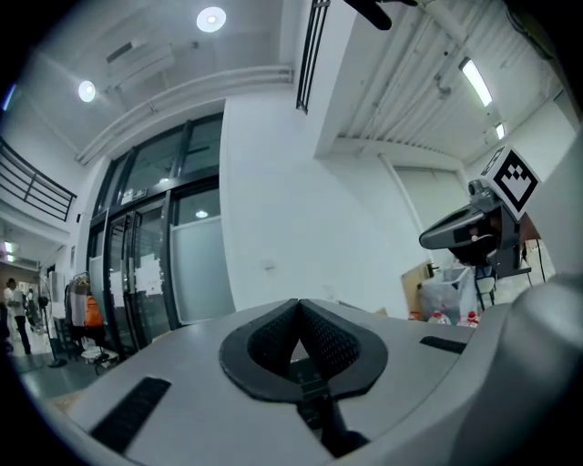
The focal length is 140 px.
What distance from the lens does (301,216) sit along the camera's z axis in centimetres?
133.0

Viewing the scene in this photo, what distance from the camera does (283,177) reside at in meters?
1.44

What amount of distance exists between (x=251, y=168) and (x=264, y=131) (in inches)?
28.06

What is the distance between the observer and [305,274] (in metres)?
1.18

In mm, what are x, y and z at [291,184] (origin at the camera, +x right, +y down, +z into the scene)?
(-30, -506, 1420)

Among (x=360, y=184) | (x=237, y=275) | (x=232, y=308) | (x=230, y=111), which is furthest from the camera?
(x=230, y=111)

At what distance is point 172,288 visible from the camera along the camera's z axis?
1.26m

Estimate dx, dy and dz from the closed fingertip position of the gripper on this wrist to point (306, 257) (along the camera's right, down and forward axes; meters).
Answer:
(0.106, 0.177, 1.115)

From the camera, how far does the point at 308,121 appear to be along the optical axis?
1425mm

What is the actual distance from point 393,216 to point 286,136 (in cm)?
173.3

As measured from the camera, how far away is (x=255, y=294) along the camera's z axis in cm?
109.6

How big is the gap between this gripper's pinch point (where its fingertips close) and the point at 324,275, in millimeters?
1170

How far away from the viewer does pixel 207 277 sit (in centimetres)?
137.6

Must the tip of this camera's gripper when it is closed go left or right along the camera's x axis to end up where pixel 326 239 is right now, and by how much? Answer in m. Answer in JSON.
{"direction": "right", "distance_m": 0.303}

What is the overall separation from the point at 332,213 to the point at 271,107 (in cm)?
211.0

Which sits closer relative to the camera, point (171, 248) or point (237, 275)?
point (237, 275)

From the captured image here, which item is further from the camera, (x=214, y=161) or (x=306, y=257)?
(x=214, y=161)

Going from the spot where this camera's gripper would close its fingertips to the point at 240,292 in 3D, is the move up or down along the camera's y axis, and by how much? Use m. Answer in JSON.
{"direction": "down", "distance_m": 0.470}

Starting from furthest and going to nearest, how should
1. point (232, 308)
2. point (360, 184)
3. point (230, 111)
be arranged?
point (230, 111) → point (360, 184) → point (232, 308)

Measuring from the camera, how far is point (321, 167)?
1.54 meters

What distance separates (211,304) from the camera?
130.4cm

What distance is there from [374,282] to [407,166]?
227.5cm

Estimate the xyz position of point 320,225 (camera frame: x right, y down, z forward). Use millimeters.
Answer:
(256, -63, 1324)

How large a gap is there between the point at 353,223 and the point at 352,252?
0.31 metres

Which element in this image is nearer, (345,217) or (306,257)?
(306,257)

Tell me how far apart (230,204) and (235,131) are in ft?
3.93

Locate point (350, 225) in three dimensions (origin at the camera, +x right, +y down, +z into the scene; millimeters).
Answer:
(581, -67, 1360)
